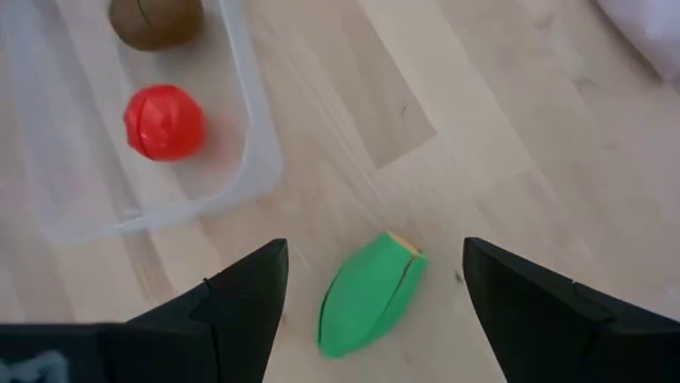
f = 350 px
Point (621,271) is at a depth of 21.3 cm.
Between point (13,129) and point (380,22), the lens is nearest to point (380,22).
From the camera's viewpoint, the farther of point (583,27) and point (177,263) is point (177,263).
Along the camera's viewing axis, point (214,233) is 26.5 cm out.
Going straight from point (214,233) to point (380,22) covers 20.3 cm.
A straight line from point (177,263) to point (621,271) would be 31.0 cm long.
